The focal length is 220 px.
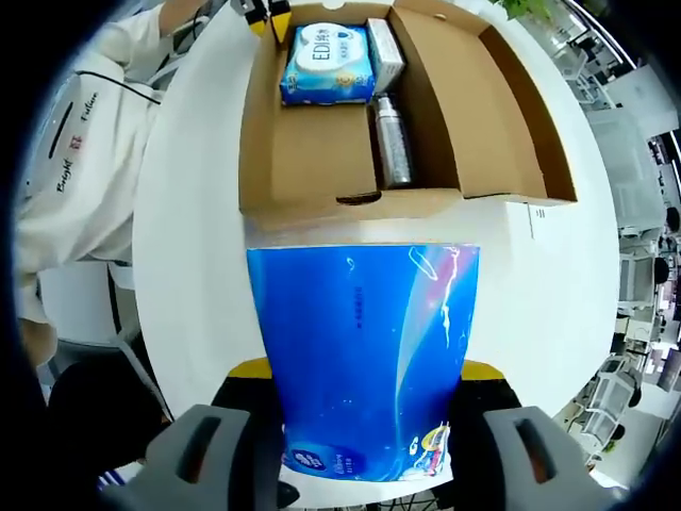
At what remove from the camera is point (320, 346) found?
0.077 metres

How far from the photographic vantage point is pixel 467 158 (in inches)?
5.86

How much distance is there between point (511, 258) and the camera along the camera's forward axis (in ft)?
0.839

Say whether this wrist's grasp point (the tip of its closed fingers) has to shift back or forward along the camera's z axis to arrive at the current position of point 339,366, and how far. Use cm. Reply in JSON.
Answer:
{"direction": "back", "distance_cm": 5.3}

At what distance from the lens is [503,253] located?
254 millimetres

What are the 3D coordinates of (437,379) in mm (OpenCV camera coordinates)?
(31, 46, 73)

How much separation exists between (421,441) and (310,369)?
60 mm

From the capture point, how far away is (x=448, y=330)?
75 millimetres

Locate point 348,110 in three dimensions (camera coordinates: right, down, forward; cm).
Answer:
(-1.0, -17.6, 22.4)

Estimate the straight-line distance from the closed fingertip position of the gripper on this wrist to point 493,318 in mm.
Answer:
209

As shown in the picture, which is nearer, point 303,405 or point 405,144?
point 303,405

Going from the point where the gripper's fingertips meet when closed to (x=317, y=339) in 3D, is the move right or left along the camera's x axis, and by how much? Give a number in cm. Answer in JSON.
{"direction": "left", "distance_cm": 2.6}

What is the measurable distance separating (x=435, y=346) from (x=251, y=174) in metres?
0.160

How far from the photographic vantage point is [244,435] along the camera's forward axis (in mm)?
45

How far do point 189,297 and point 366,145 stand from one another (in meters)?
0.262

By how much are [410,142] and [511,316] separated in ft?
0.866

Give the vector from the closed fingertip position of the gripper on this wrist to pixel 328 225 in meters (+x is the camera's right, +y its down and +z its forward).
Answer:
(-0.040, -0.089, 0.096)

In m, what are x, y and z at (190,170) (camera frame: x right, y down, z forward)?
(-0.200, -0.106, 0.200)

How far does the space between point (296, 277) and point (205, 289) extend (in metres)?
0.190

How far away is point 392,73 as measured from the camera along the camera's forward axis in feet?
0.605

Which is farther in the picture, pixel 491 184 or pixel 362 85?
pixel 362 85

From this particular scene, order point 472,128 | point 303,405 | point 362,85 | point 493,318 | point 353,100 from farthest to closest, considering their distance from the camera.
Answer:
point 493,318 > point 353,100 > point 362,85 > point 472,128 > point 303,405

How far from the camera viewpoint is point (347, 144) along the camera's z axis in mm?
223

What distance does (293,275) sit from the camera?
7.9 centimetres

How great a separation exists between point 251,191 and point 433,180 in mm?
146

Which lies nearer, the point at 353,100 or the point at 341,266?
the point at 341,266

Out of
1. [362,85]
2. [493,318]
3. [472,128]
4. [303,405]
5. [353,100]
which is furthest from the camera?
[493,318]
